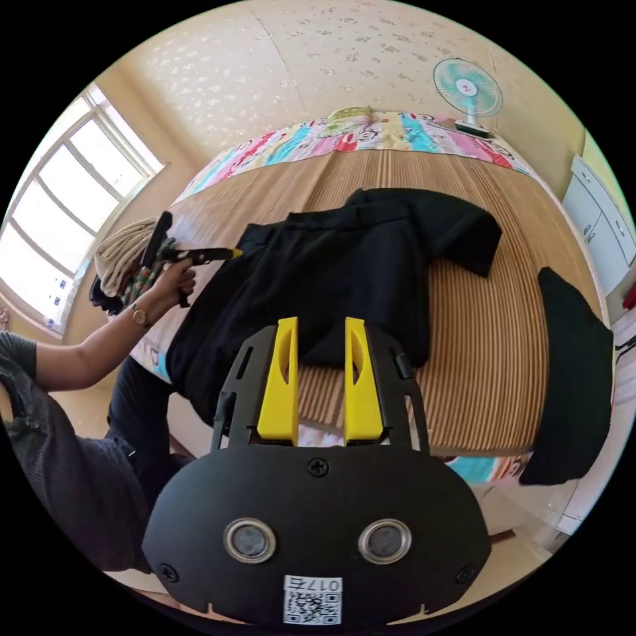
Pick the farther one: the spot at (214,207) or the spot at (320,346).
spot at (214,207)
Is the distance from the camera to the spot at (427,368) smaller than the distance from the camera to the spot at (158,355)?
yes
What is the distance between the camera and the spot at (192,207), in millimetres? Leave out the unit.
658
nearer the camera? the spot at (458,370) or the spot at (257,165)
spot at (458,370)
